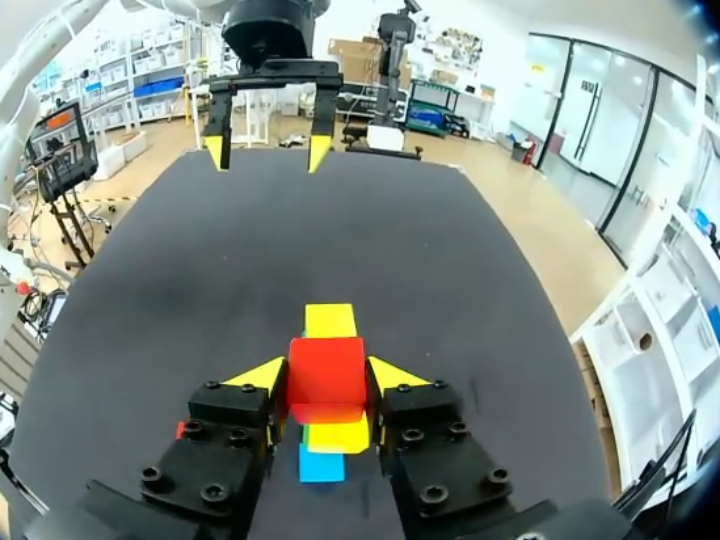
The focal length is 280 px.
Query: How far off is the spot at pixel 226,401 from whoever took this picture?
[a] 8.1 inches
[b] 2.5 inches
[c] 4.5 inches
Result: [b]
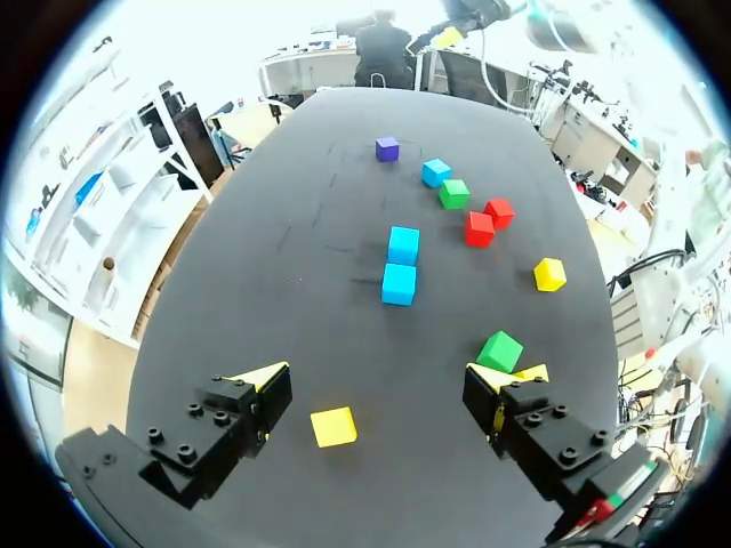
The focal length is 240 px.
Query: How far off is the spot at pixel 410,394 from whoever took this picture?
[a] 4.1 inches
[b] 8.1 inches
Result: [b]
